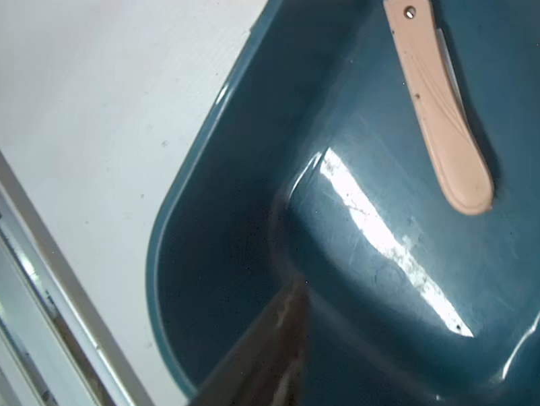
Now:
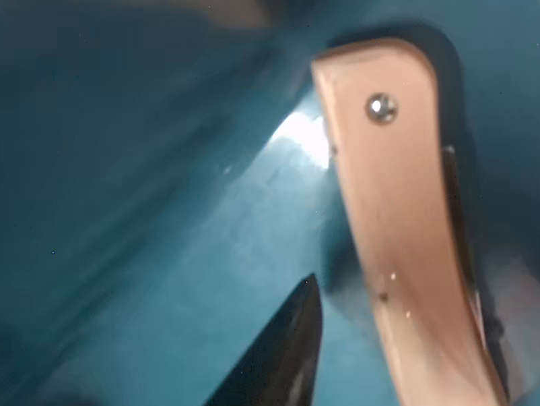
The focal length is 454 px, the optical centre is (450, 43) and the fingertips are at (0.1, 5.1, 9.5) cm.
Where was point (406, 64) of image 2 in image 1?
out of view
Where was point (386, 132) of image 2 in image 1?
[412, 22]
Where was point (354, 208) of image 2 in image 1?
[402, 57]
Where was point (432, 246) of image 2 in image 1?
[436, 72]
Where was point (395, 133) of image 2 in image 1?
[416, 22]
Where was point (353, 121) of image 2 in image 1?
[399, 18]
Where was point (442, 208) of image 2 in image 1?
[438, 55]
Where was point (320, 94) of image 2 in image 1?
[386, 10]
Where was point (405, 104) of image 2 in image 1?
[418, 10]
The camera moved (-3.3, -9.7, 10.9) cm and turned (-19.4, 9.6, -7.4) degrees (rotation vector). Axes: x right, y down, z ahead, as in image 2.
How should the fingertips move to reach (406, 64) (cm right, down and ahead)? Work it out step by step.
Match in image 1: out of view, so can't triangulate
Estimated depth ≈ 8.2 cm
Right of the camera = (x - centre x) × depth / focal length = (406 - 450) × 8.2 / 454 = -0.8 cm
Down from the camera = (y - centre y) × depth / focal length = (64 - 43) × 8.2 / 454 = 0.4 cm
Offset = (right, down, depth) - fingertips = (-0.8, 0.4, 8.2) - (0.1, 5.1, 9.5) = (-0.9, -4.7, -1.3) cm
Between the fingers? no
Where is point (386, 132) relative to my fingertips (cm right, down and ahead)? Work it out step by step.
Match in image 1: (412, 22)
Lens distortion: small
Corrected for the turn = (412, 22) rotated by (19.4, -9.6, 7.4) degrees = (341, -155)
Disparity in y = -155 - 132 = -287 px
Pixels from centre = -155 - 43 = -198 px
Depth = (focal length × move down - pixels from centre × move ahead) / disparity = (454 × (-9.7) - (-198) × 10.9) / (-287) = (-4403.8 - (-2158.2)) / (-287) = -2245.6 / (-287) = 7.8 cm
Right of the camera = (x - centre x) × depth / focal length = (386 - 450) × 7.8 / 454 = -1.1 cm
Down from the camera = (y - centre y) × depth / focal length = (132 - 43) × 7.8 / 454 = 1.5 cm
Offset = (right, down, depth) - fingertips = (-1.1, 1.5, 7.8) - (0.1, 5.1, 9.5) = (-1.2, -3.6, -1.7) cm
Between the fingers? no
